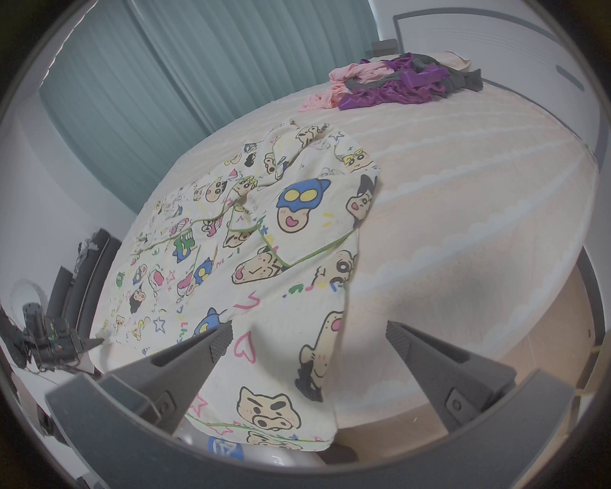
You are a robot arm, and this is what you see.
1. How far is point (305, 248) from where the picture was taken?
0.132 m
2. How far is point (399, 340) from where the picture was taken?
0.072 m
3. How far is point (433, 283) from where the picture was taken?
0.096 m
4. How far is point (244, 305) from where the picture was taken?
0.124 m
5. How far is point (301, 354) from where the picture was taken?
0.094 m
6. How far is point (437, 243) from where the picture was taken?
0.109 m
